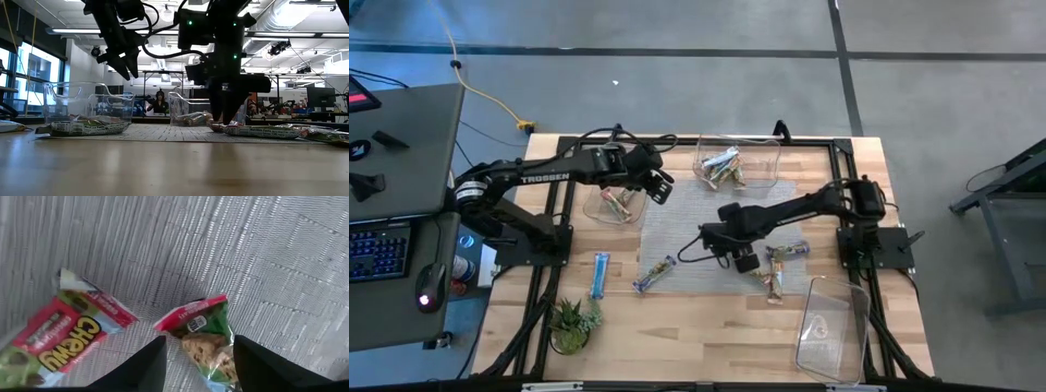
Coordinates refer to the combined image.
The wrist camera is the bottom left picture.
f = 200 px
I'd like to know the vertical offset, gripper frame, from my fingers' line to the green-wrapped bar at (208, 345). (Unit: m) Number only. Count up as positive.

-0.006

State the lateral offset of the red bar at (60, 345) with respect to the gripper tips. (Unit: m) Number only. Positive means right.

-0.069

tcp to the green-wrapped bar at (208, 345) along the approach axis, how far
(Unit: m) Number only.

0.007

